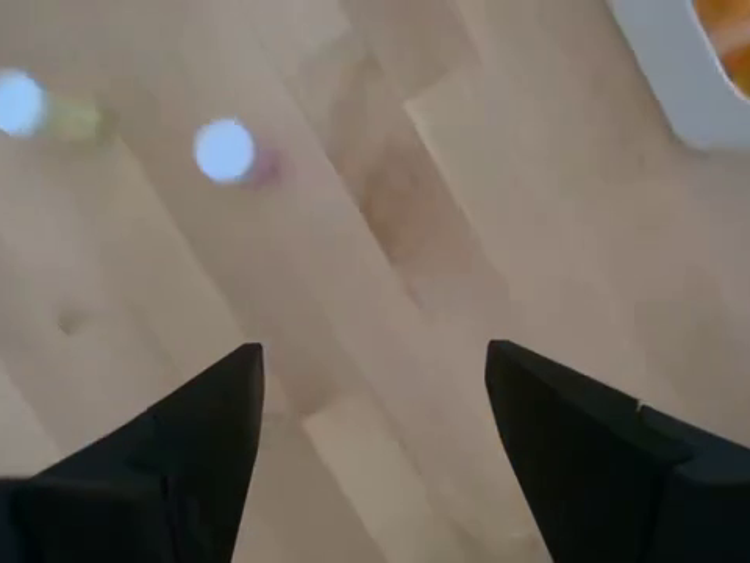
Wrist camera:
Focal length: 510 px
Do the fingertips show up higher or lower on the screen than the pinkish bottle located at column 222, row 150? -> The fingertips are lower in the shot.
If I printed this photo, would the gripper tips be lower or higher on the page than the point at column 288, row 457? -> In the photo, the gripper tips appear higher than the point at column 288, row 457.
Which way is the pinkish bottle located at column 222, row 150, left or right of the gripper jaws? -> Left.
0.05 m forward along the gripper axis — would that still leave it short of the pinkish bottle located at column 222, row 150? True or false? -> true
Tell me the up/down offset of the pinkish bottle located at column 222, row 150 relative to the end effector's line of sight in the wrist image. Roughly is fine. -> Nudge it 0.03 m up.
